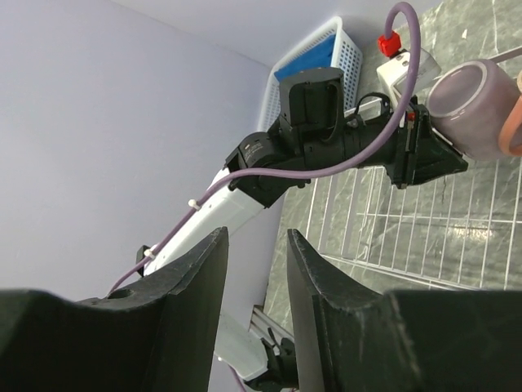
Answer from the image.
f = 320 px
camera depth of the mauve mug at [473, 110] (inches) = 12.9
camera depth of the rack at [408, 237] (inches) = 21.0
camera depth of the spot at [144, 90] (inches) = 32.8
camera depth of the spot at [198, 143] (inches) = 35.2
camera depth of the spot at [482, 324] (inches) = 1.2
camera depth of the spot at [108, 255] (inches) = 31.3
